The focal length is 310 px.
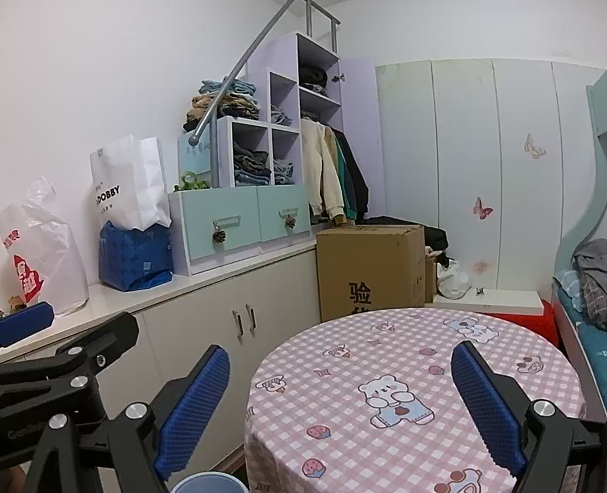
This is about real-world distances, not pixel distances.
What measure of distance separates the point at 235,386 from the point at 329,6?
260.4cm

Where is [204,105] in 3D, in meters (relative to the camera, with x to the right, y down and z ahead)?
(-0.435, -0.602, 1.191)

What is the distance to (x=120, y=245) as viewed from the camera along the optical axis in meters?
0.880

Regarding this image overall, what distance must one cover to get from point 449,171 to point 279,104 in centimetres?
106.9

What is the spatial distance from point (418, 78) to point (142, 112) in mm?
1601

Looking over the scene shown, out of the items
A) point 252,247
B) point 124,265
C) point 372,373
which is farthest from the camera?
point 252,247

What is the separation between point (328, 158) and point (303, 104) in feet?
1.475

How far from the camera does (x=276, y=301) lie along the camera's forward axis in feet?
4.137

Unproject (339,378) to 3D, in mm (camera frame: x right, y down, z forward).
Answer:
(56, 217, 475)

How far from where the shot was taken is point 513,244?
5.033 feet

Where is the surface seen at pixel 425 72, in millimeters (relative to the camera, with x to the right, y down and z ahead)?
(740, -1130, 1642)

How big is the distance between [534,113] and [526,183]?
0.442 meters

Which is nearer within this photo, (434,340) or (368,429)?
(368,429)

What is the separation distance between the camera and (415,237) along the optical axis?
1329mm

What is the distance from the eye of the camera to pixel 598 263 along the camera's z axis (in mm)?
987

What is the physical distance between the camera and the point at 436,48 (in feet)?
5.164

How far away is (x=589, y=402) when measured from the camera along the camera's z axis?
587mm

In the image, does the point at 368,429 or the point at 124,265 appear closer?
the point at 368,429

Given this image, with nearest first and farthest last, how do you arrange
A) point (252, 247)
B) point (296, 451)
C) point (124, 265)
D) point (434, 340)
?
point (296, 451) < point (434, 340) < point (124, 265) < point (252, 247)

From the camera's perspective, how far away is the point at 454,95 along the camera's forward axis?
1.577 meters

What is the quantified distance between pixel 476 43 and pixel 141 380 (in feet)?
7.758

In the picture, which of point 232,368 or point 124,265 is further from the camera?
point 232,368

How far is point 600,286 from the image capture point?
0.843 meters
